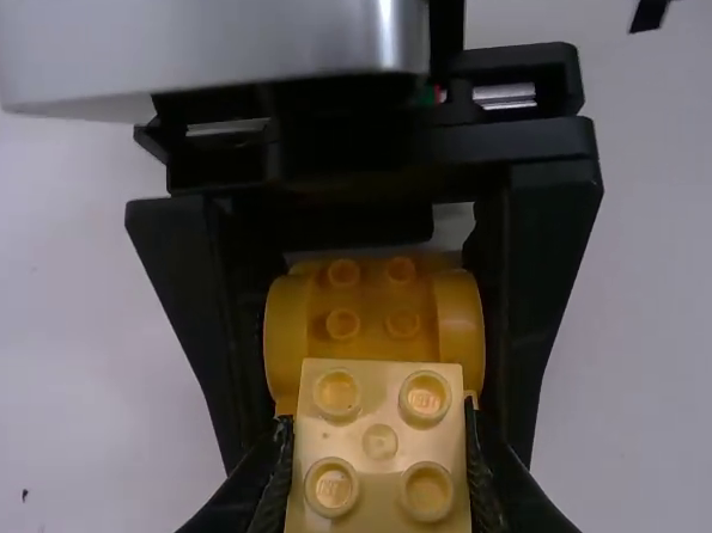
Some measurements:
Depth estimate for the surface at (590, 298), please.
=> About 149 mm.
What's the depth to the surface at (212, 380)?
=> About 106 mm.
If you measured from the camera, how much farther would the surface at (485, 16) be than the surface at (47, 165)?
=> About 39 mm.
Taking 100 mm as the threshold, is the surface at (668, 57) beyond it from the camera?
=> Yes.
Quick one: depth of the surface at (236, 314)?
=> About 104 mm.
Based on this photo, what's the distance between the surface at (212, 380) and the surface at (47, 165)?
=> About 151 mm.
